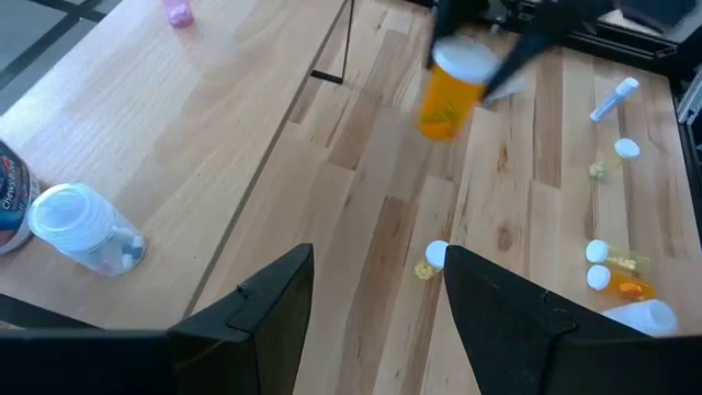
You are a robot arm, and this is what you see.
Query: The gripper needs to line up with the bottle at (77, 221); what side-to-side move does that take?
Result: 14.8 cm to the left
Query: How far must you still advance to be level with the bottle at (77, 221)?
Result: 6.5 cm
